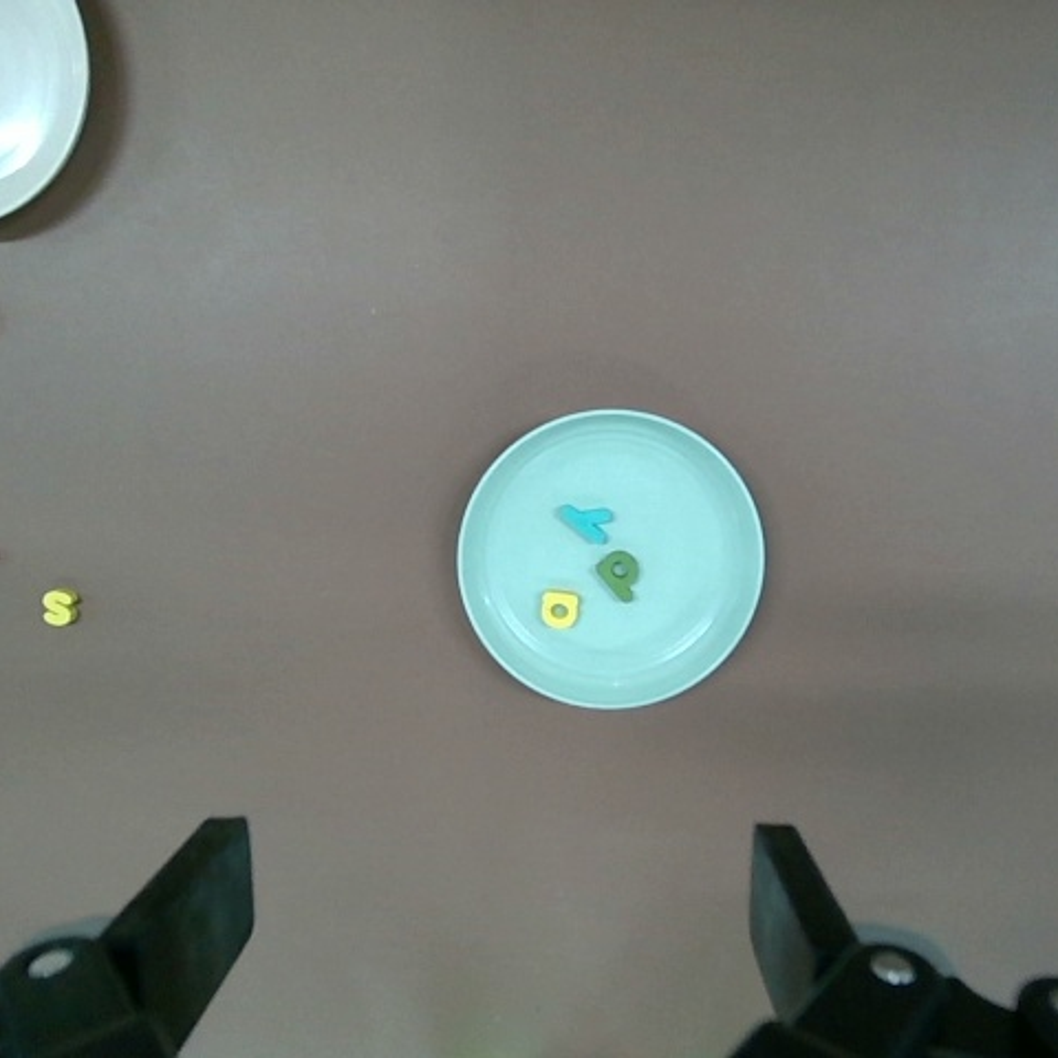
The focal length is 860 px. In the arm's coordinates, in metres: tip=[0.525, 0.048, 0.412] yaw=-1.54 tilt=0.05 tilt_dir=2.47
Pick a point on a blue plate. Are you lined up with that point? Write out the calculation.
Blue plate: pixel (611, 549)
Where the gripper would land: (561, 529)
Gap right in the image ≈ 0.034 m
Gap up in the image ≈ -0.014 m
Image right, in the arm's axes = (cos(yaw), sin(yaw)) = (cos(-1.54), sin(-1.54)) = (0.031, -1.000)
Image up, in the arm's axes = (-sin(yaw), cos(yaw)) = (1.000, 0.031)
Move = gap right * image right + gap up * image up = 0.034 * (0.031, -1.000) + (-0.014) * (1.000, 0.031) = (-0.013, -0.034) m
Goal = tip + move = (0.525, 0.048) + (-0.013, -0.034) = (0.512, 0.014) m
Length of the move = sqrt((-0.013)^2 + (-0.034)^2) = 0.036 m
Lined up (within 0.02 m)? 0.036 >= 0.02, so no
